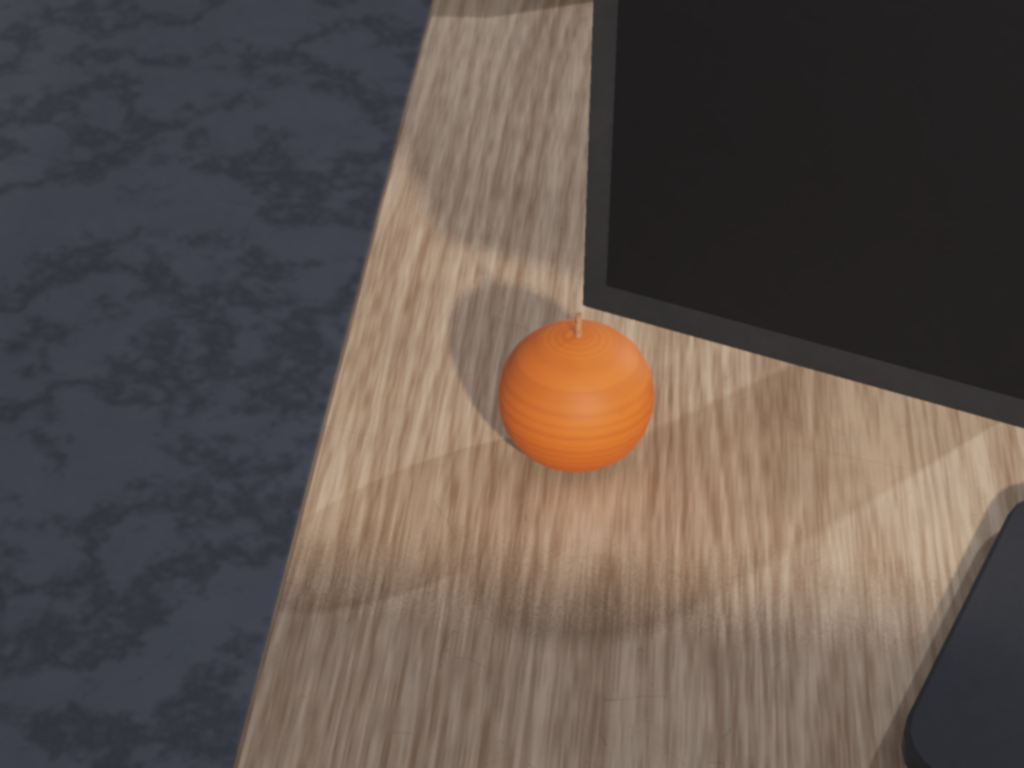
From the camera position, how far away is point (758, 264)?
722 mm

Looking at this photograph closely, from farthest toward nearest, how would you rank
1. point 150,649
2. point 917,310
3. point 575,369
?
1. point 150,649
2. point 575,369
3. point 917,310

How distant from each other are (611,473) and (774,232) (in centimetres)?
16.0

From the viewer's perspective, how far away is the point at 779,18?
671mm

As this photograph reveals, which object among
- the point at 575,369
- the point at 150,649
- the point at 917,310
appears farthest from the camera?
the point at 150,649

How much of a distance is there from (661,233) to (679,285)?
0.79 inches

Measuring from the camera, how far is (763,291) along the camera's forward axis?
727mm

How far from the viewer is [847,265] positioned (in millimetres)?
707

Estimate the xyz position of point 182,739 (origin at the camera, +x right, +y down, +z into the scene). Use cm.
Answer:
(-26.9, 29.1, 179.0)

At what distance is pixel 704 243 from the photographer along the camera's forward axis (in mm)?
727

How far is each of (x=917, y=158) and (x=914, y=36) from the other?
0.133 feet

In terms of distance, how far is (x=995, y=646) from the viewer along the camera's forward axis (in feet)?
2.454

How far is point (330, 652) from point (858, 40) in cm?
27.5

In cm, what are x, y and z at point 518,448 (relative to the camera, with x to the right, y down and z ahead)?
(0.3, 2.5, 85.3)

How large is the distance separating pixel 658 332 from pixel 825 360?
19.4 centimetres

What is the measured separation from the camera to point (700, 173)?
2.341 ft

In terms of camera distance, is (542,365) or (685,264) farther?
(542,365)

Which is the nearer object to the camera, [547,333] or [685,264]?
[685,264]

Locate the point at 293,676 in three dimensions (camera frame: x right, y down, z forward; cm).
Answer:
(-7.5, 10.0, 74.7)

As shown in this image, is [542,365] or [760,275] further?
[542,365]

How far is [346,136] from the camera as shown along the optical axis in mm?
2614

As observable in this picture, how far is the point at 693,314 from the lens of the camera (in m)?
0.746

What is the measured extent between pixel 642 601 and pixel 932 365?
0.461 feet
